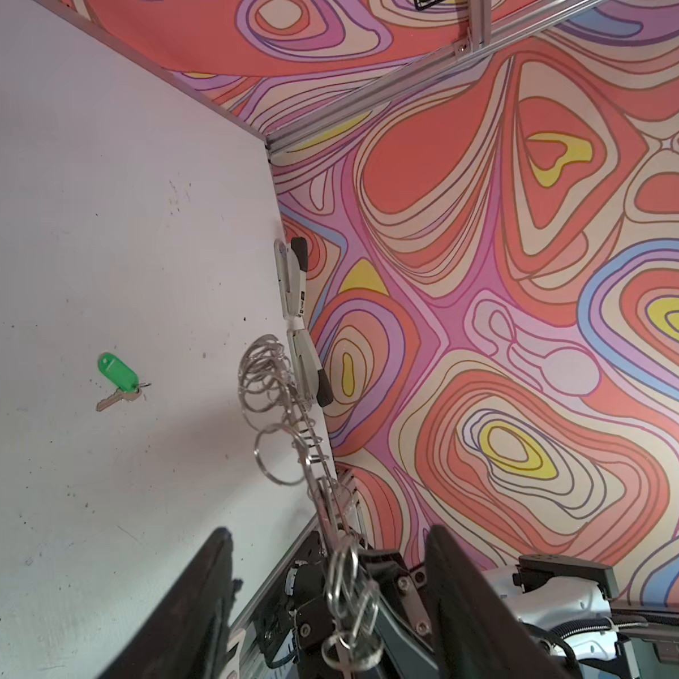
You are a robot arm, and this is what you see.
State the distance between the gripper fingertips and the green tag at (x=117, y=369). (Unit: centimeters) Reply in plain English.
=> roughly 39 cm
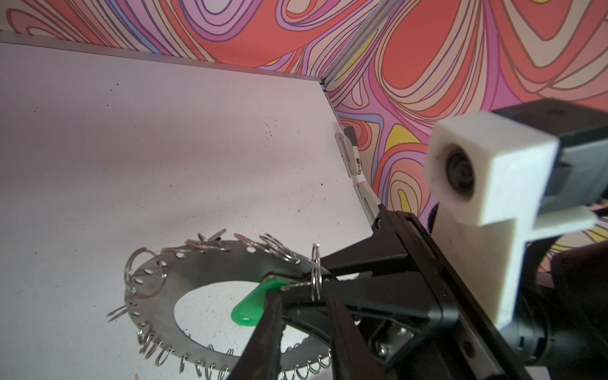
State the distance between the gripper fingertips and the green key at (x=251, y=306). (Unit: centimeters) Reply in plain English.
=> roughly 4 cm
